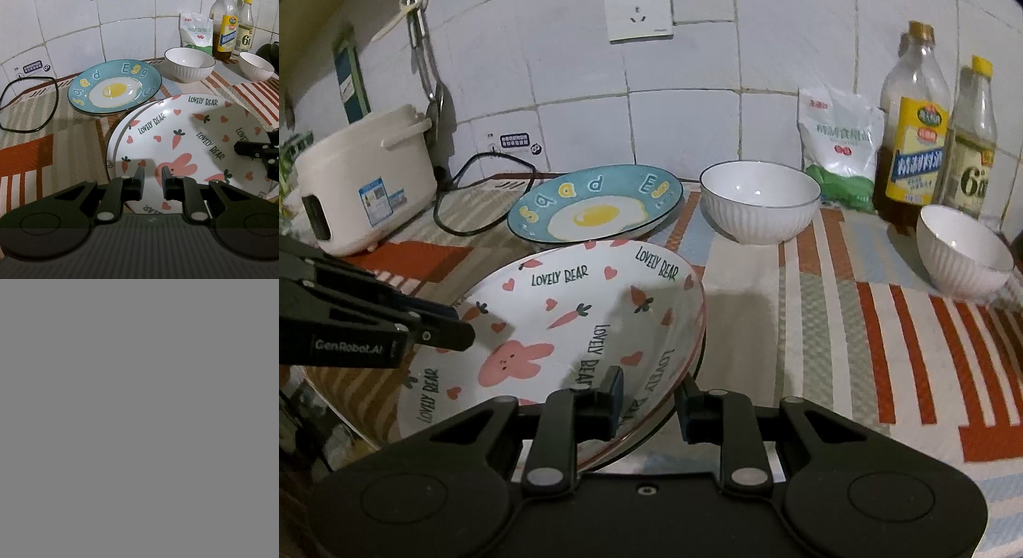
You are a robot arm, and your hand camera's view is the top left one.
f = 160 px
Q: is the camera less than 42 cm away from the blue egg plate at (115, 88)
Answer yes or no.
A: yes
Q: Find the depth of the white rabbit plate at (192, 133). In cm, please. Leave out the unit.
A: 21.1
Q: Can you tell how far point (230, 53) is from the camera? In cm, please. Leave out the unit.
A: 42.5
